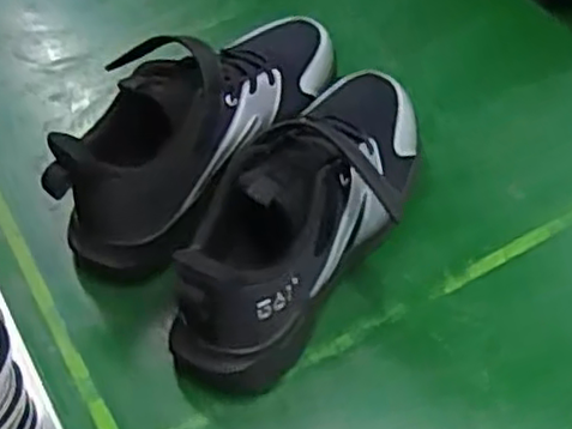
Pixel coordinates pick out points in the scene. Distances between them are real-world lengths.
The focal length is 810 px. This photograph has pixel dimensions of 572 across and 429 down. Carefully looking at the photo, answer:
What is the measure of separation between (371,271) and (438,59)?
0.735 feet

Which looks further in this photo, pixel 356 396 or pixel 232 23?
pixel 232 23

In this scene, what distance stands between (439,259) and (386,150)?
0.086 meters

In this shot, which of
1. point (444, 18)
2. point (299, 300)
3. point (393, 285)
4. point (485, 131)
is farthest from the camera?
point (444, 18)

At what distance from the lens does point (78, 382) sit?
0.525 metres

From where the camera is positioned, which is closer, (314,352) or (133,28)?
(314,352)

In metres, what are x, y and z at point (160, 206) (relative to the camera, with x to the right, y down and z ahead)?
(-0.084, -0.005, 0.542)

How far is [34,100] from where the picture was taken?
675 mm

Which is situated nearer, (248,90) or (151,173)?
(151,173)

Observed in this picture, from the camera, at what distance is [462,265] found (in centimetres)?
57.1

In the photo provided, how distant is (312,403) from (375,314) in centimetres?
7.8

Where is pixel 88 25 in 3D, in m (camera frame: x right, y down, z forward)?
(-0.179, -0.170, 0.732)

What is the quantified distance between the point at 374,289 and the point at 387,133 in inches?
4.36

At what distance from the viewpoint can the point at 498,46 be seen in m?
0.696

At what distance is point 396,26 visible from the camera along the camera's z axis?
2.359 feet

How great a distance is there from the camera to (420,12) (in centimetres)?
73.5

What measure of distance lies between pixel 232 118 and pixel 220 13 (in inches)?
8.40

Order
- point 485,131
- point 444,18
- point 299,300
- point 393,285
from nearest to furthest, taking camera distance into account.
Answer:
point 299,300 → point 393,285 → point 485,131 → point 444,18

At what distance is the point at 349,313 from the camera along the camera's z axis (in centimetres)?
54.8

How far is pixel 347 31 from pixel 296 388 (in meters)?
0.343

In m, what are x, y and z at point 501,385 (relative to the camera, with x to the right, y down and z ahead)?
(0.139, 0.110, 0.519)

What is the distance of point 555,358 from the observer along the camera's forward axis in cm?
52.4

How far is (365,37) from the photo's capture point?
709 mm
